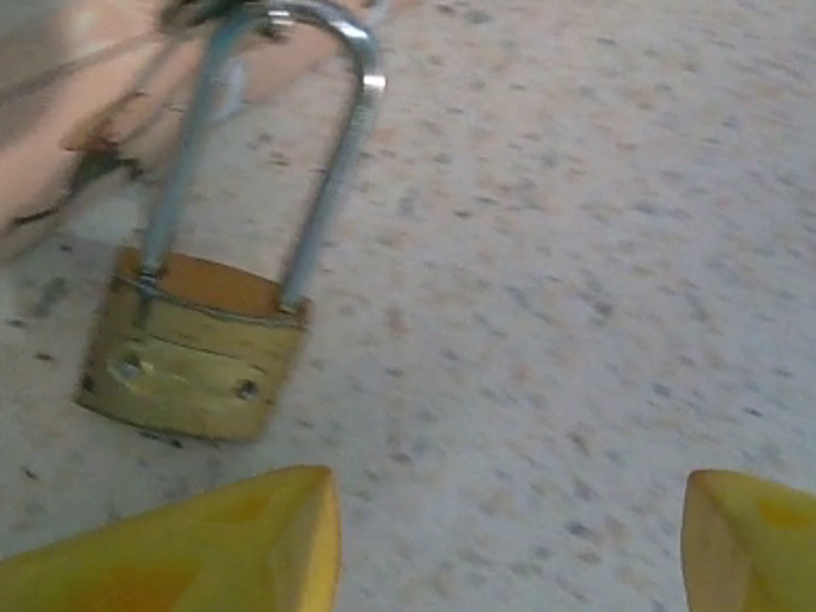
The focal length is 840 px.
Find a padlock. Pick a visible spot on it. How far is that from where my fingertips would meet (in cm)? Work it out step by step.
Where the fingertips would meet: pixel (508, 513), depth ≈ 9.3 cm
Padlock: pixel (199, 337), depth ≈ 12.4 cm
Forward = object depth - fingertip depth = 12.4 - 9.3 = 3.1 cm
Right of the fingertips ≈ -4.6 cm
Down from the fingertips ≈ -1.5 cm
Straight-line distance = sqrt(forward^2 + right^2 + down^2) = sqrt(3.1^2 + (-4.6)^2 + (-1.5)^2) = 5.7 cm
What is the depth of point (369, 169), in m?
0.17
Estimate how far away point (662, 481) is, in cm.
16.6
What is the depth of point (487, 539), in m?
0.15
